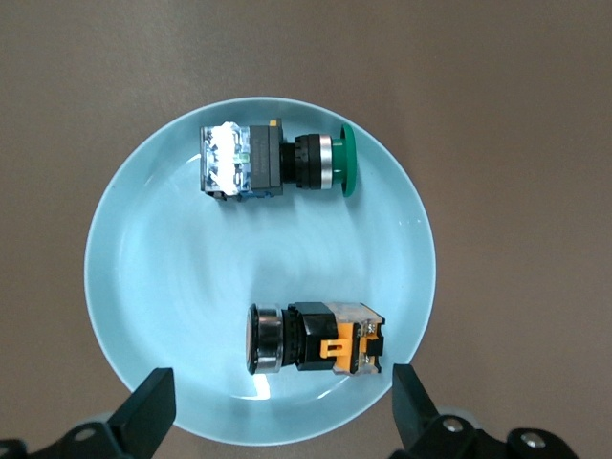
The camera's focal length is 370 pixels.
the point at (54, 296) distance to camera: 0.20 meters.
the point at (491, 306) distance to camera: 0.22 meters.
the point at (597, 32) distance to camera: 0.23 meters.
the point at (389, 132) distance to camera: 0.22 meters.
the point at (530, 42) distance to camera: 0.23 meters.
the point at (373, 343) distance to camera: 0.19 meters.
